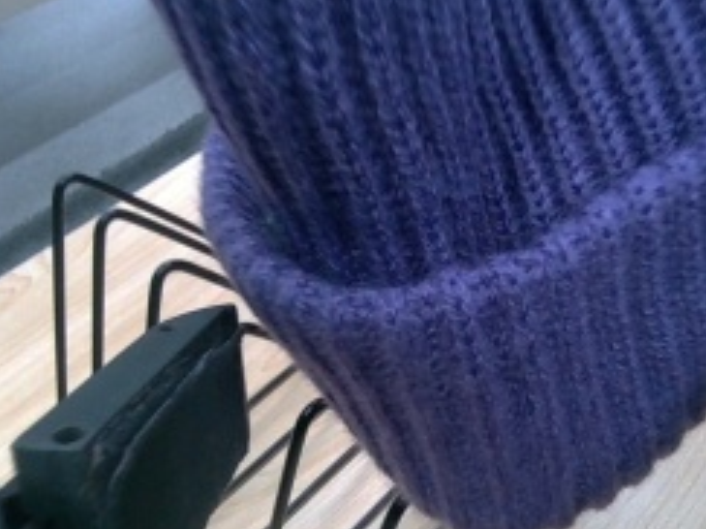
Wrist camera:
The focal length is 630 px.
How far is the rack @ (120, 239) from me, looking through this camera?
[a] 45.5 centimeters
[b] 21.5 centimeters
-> [a] 45.5 centimeters
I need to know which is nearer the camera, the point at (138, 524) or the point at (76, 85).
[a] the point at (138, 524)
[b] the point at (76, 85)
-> [a] the point at (138, 524)
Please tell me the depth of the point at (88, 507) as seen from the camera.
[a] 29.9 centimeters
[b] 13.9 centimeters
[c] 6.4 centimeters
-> [c] 6.4 centimeters
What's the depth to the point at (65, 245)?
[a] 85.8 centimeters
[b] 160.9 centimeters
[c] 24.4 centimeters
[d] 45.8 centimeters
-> [d] 45.8 centimeters
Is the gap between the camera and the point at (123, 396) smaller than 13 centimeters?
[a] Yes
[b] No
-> [a] Yes
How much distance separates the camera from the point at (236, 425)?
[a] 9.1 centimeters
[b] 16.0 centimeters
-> [a] 9.1 centimeters
